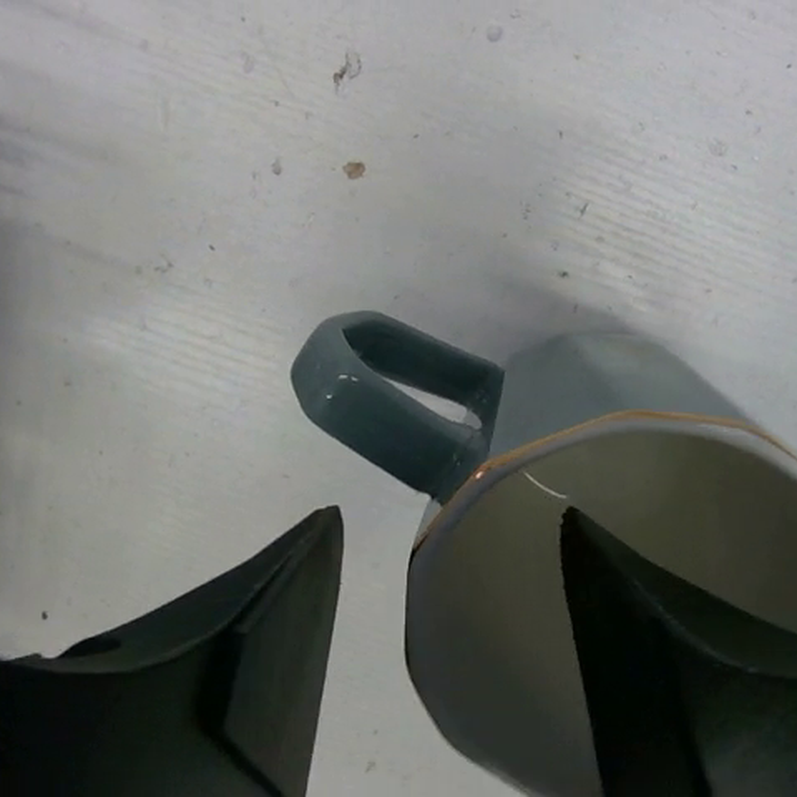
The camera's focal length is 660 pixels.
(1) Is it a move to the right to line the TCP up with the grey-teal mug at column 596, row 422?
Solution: Yes
